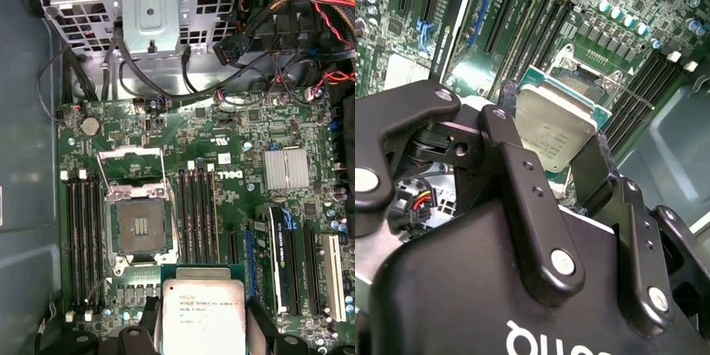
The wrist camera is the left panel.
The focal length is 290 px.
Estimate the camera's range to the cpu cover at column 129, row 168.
It's 0.322 meters away.
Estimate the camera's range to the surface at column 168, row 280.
It's 0.146 meters away.
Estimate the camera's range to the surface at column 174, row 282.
It's 0.145 meters away.
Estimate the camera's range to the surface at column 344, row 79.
It's 0.289 meters away.
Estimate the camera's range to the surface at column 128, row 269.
It's 0.312 meters away.
